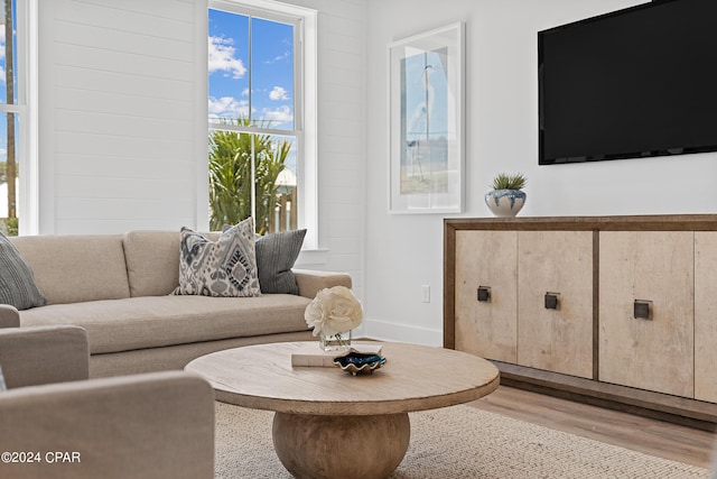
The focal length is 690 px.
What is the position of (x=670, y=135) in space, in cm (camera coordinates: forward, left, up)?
(339, -154, 51)

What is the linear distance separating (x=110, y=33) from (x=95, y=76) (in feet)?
0.94

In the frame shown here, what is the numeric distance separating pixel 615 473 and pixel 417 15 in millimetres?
3551

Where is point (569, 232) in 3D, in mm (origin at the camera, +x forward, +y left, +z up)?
(3359, -1030, 33)

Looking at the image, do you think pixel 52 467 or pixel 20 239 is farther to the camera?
pixel 20 239

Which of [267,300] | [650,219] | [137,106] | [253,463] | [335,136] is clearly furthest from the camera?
[335,136]

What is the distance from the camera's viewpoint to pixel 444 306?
397 cm

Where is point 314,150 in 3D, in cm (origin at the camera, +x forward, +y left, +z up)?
(513, 33, 66)

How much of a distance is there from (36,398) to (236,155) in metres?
3.91

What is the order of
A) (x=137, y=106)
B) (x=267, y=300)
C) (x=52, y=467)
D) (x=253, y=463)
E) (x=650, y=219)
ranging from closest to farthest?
1. (x=52, y=467)
2. (x=253, y=463)
3. (x=650, y=219)
4. (x=267, y=300)
5. (x=137, y=106)

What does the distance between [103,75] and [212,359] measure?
2443 millimetres

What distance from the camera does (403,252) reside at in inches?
198

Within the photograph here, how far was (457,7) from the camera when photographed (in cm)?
462

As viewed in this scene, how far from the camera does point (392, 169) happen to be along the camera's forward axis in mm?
5074

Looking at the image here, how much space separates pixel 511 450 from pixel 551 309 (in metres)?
1.01

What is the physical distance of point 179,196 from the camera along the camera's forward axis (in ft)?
14.5

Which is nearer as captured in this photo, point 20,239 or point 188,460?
point 188,460

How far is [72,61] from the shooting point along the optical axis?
401cm

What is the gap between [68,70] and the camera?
4.00 metres

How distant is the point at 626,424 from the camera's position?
9.75ft

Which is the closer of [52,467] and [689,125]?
[52,467]

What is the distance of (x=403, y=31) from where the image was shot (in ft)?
16.5

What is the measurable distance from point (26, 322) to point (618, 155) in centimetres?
296
